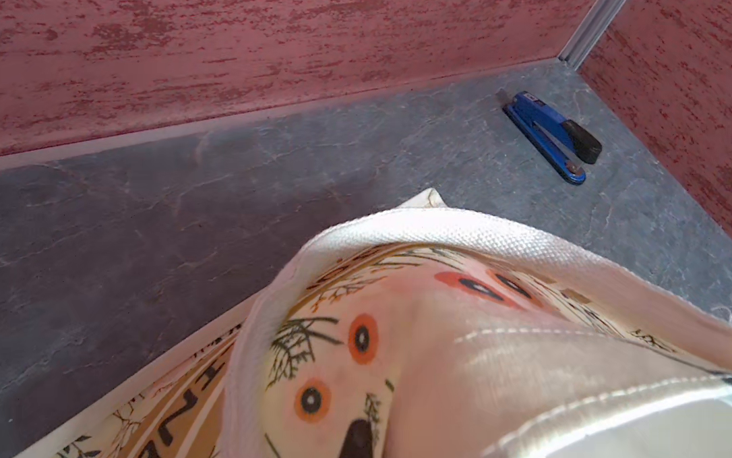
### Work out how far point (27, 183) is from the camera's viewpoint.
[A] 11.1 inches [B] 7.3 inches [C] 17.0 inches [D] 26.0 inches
[C] 17.0 inches

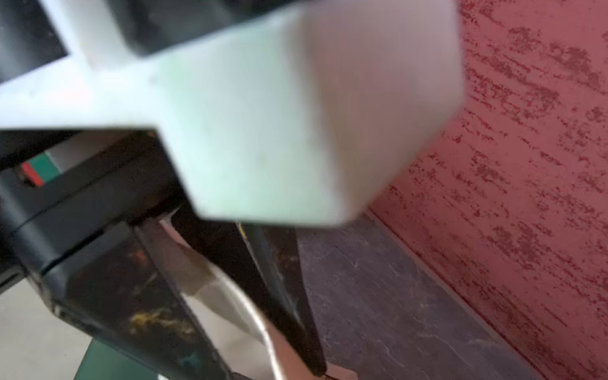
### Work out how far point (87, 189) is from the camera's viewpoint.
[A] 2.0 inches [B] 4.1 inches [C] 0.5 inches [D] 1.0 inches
[B] 4.1 inches

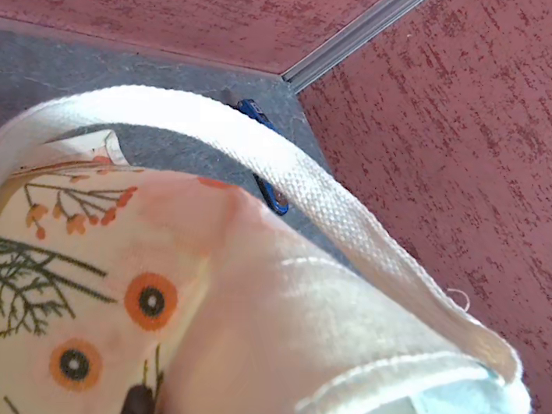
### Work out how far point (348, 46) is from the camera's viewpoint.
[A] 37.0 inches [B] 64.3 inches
[A] 37.0 inches

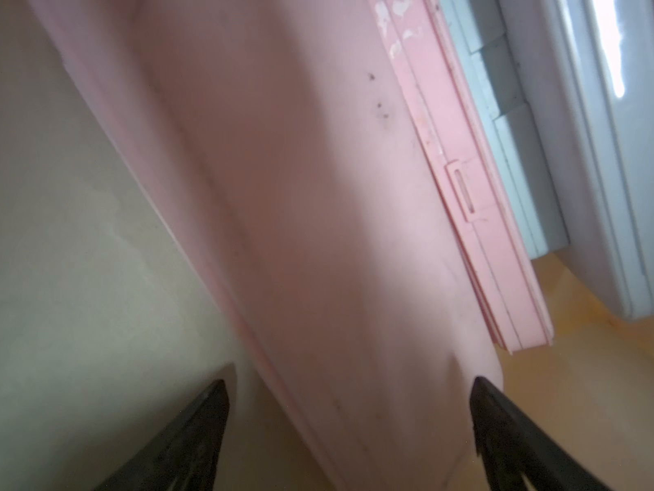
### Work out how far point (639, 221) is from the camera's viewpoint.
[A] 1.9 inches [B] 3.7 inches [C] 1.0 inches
[B] 3.7 inches

